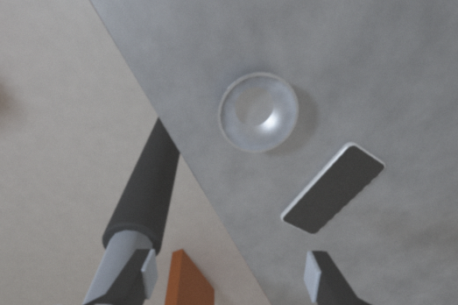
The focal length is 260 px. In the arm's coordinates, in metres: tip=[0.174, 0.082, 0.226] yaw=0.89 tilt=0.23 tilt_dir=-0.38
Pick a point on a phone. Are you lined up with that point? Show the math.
Phone: pixel (333, 188)
Going straight down, the gripper lands at: (218, 119)
Error right in the image ≈ 0.163 m
Error up in the image ≈ -0.117 m
Image right, in the arm's axes = (cos(yaw), sin(yaw)) = (cos(0.89), sin(0.89)) = (0.629, 0.777)
Image up, in the arm's axes = (-sin(yaw), cos(yaw)) = (-0.777, 0.629)
Move = error right × image right + error up × image up = 0.163 × (0.629, 0.777) + (-0.117) × (-0.777, 0.629) = (0.193, 0.053) m
Target = tip + move = (0.174, 0.082) + (0.193, 0.053) = (0.367, 0.135) m
Distance to move = √(0.193² + 0.053²) = 0.200 m
Lined up (within 0.02 m)? 0.200 ≥ 0.02, so no
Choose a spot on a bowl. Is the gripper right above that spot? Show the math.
Bowl: pixel (257, 112)
Going straight down, the gripper lands at: (218, 119)
Error right in the image ≈ 0.047 m
Error up in the image ≈ -0.004 m
Image right, in the arm's axes = (cos(yaw), sin(yaw)) = (cos(0.89), sin(0.89)) = (0.629, 0.777)
Image up, in the arm's axes = (-sin(yaw), cos(yaw)) = (-0.777, 0.629)
Move = error right × image right + error up × image up = 0.047 × (0.629, 0.777) + (-0.004) × (-0.777, 0.629) = (0.033, 0.034) m
Target = tip + move = (0.174, 0.082) + (0.033, 0.034) = (0.207, 0.116) m
Distance to move = √(0.033² + 0.034²) = 0.047 m
Lined up (within 0.02 m)? 0.047 ≥ 0.02, so no
